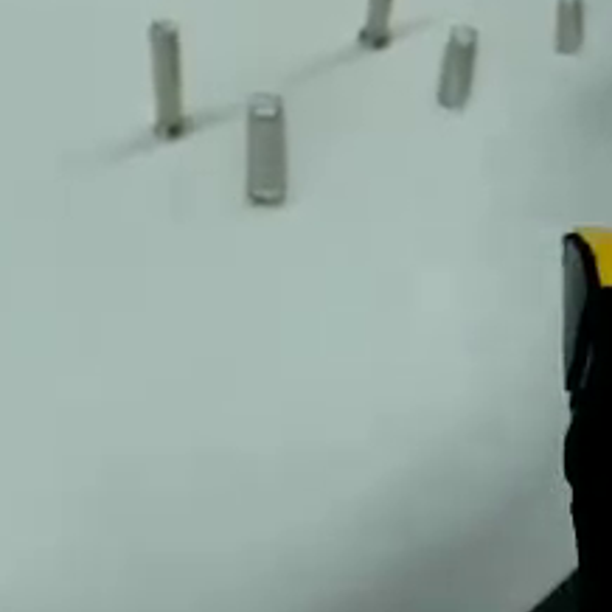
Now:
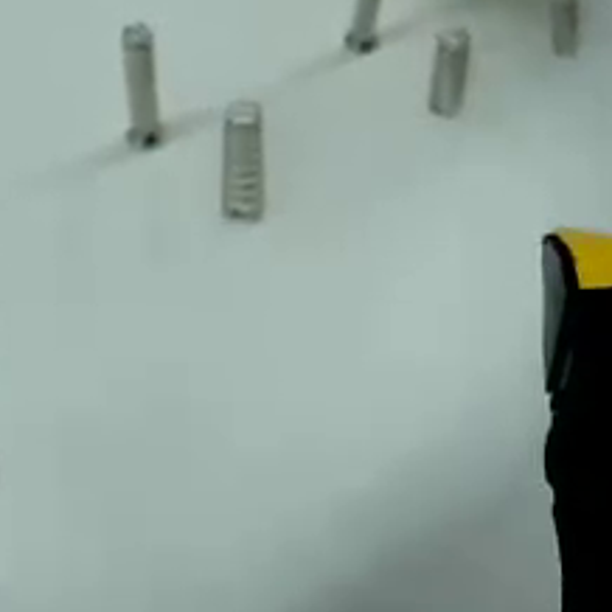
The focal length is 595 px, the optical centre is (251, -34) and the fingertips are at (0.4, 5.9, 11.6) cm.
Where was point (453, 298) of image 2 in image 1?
[464, 285]
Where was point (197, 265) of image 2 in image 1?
[218, 254]
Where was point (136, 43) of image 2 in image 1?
[162, 37]
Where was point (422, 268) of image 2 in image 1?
[434, 254]
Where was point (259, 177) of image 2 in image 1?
[281, 167]
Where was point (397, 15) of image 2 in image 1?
[408, 12]
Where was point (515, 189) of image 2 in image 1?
[522, 181]
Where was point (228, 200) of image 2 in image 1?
[252, 189]
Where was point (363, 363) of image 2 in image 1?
[379, 346]
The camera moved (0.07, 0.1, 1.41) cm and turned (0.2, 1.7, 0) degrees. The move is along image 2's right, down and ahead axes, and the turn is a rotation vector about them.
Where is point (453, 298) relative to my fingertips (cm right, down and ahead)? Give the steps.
Match in image 1: (464, 285)
Lens distortion: too large to triangulate
Depth by eye ≈ 18.3 cm
Right of the camera ≈ 7.3 cm
Down from the camera ≈ 12.1 cm
Offset = (right, down, depth) - fingertips = (7.3, 12.1, 18.3) - (0.4, 5.9, 11.6) = (6.9, 6.2, 6.7) cm
Is that point where the fingertips would close? no
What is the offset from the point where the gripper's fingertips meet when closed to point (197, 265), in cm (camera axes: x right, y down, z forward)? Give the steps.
Match in image 1: (218, 254)
Lens distortion: too large to triangulate
Depth by eye ≈ 19.6 cm
Right of the camera ≈ -1.9 cm
Down from the camera ≈ 10.8 cm
Offset = (right, down, depth) - fingertips = (-1.9, 10.8, 19.6) - (0.4, 5.9, 11.6) = (-2.3, 4.9, 8.0) cm
Is that point where the fingertips would close? no
